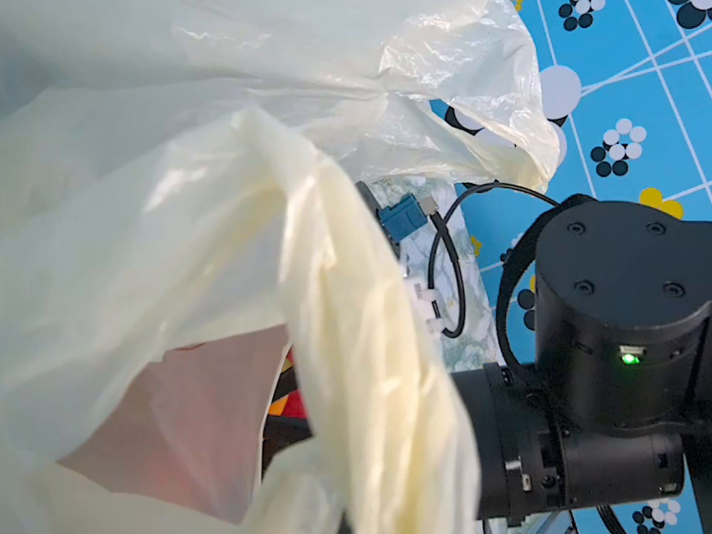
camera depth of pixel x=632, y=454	0.223 meters
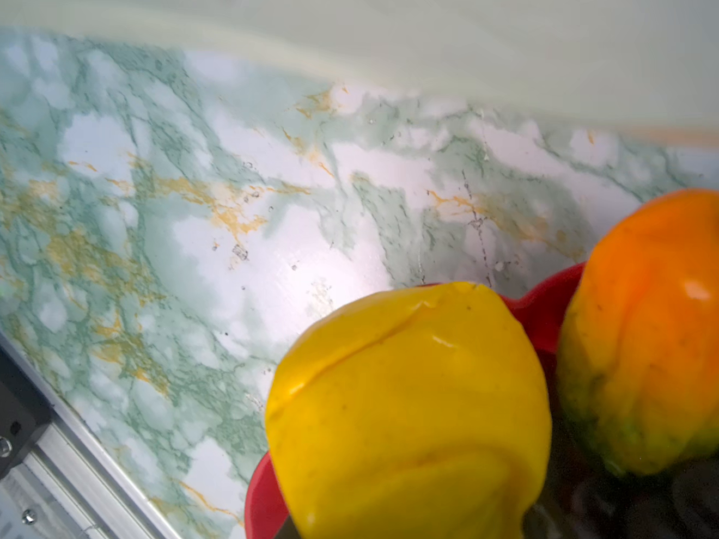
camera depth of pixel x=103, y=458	0.262 meters
